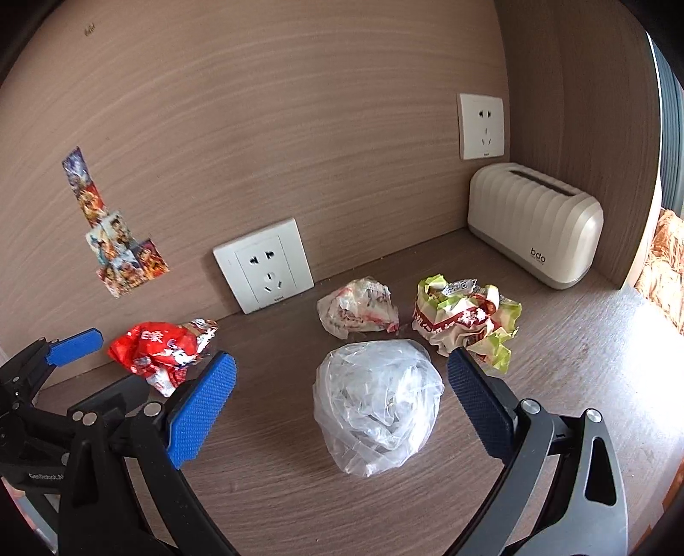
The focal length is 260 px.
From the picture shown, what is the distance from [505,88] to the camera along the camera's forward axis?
0.761ft

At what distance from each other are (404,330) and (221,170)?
21.6 cm

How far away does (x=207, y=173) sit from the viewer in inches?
7.65

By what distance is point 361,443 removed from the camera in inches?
5.16

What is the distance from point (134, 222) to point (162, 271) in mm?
61

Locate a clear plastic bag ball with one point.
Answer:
[376, 410]

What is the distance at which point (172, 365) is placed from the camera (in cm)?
19.0

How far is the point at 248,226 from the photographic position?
0.774 feet

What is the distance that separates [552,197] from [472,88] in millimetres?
162

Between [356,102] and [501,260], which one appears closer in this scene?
[356,102]

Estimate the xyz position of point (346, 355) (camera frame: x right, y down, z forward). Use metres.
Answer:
(0.004, 0.046, 0.159)

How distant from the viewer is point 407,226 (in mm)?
304

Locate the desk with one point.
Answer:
(577,342)

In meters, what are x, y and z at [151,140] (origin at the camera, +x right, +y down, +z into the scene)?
(-0.162, -0.120, 0.155)

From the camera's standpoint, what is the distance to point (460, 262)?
11.19 inches

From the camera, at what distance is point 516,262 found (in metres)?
0.257

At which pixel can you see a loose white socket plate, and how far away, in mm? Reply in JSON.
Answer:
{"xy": [263, 265], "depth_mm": 253}

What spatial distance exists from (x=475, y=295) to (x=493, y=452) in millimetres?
120

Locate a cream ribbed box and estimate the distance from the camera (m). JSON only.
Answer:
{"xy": [534, 222], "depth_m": 0.213}

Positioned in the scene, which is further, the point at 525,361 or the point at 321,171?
the point at 321,171

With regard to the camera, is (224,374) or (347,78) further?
(347,78)

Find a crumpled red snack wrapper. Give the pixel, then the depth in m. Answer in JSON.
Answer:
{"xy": [165, 348], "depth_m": 0.188}

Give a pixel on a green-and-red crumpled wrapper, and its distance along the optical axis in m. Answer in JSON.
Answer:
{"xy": [466, 316], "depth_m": 0.158}
